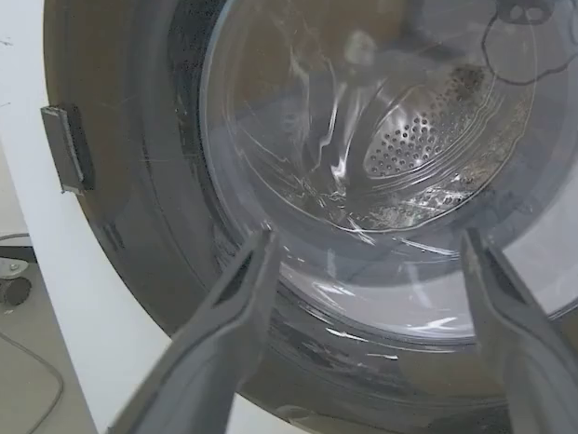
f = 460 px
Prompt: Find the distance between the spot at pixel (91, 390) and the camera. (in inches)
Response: ~19.8 inches

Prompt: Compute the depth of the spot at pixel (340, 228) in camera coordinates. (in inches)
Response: ~16.9 inches

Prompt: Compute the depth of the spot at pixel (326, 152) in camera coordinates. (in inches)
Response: ~15.8 inches

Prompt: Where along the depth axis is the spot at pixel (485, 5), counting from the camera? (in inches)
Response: ~12.8 inches

